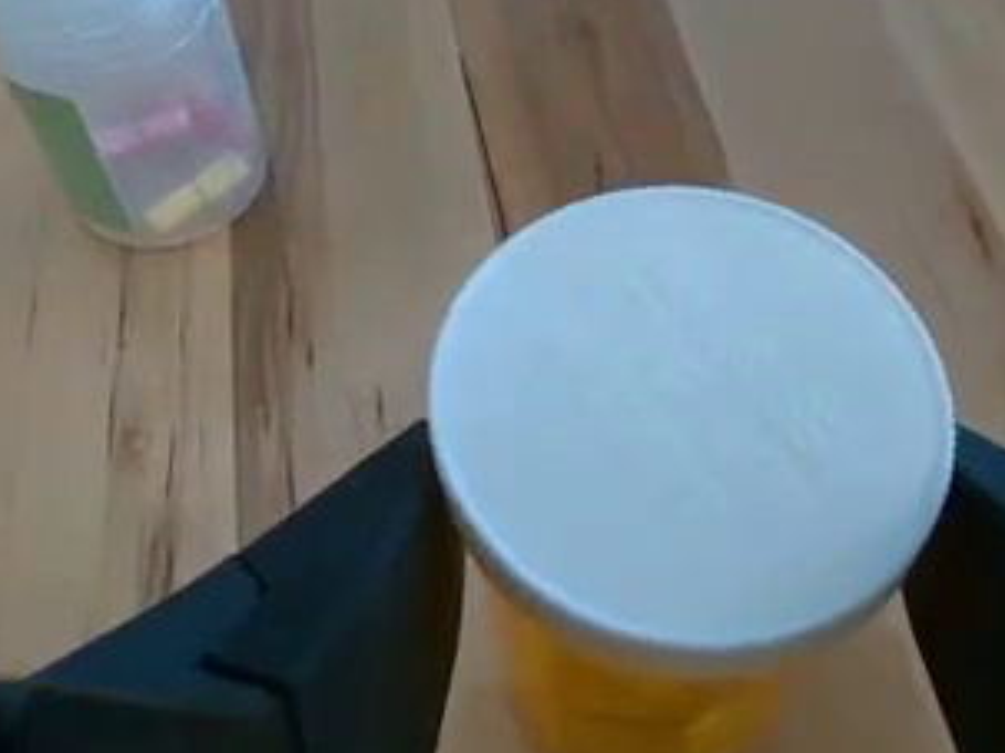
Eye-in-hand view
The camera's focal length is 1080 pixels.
(1) Is the white cap small enough across to fit a 6cm opening?
a: Yes b: No
Solution: a: Yes
